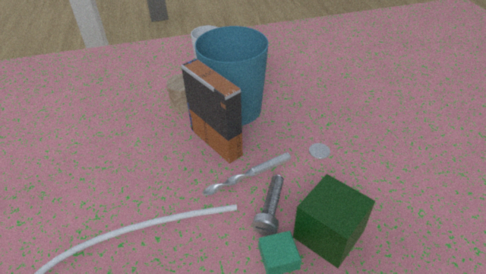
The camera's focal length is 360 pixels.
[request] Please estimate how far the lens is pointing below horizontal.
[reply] 43 deg
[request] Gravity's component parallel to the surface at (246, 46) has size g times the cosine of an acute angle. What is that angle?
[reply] 4 deg
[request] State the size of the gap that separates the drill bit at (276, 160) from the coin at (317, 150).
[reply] 2 cm
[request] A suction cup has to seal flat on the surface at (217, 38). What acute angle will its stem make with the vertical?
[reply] 87 deg
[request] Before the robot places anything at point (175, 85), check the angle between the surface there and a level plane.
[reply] 1 deg
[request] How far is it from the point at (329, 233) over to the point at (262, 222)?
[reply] 6 cm
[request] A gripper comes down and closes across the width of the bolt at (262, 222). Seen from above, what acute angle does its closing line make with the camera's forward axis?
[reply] 74 deg
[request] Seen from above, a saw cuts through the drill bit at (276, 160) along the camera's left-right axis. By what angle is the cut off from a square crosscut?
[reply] 62 deg
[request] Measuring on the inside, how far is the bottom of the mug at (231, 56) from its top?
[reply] 8 cm
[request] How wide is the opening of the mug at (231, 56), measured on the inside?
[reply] 8 cm
